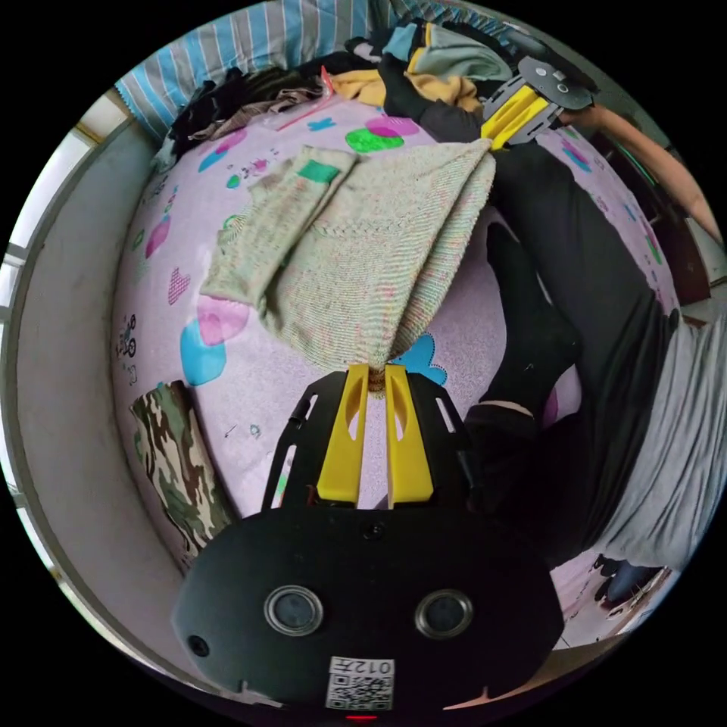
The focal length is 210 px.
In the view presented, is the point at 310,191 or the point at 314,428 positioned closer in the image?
the point at 314,428

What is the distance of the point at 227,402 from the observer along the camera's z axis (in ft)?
1.10

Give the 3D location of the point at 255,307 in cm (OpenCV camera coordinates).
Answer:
(-19.1, -10.6, 32.9)

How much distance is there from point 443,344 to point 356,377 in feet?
0.76

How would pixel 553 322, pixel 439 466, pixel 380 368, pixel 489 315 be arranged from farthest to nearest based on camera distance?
pixel 489 315
pixel 553 322
pixel 380 368
pixel 439 466

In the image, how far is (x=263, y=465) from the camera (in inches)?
12.90

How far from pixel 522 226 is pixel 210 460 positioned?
0.74m

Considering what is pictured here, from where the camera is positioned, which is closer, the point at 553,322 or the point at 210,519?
the point at 553,322

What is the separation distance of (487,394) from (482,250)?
0.802 ft

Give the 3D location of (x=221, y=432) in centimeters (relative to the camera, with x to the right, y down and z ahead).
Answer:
(-27.3, 11.9, 33.6)

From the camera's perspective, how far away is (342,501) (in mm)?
62

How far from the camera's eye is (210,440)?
338mm

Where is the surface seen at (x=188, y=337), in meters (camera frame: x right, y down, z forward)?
(-0.371, -0.066, 0.348)

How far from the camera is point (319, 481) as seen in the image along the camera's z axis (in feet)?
0.21

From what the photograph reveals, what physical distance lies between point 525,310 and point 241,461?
52.5 centimetres

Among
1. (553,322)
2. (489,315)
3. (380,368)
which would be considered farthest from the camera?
(489,315)

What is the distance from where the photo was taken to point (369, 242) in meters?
0.30

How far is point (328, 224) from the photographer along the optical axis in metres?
0.32

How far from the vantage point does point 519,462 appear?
20.1cm

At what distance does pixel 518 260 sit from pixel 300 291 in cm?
34.8

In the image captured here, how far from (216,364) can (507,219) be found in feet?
2.02

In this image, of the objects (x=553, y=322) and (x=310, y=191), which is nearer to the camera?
(x=553, y=322)

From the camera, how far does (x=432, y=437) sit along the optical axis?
3.15 inches
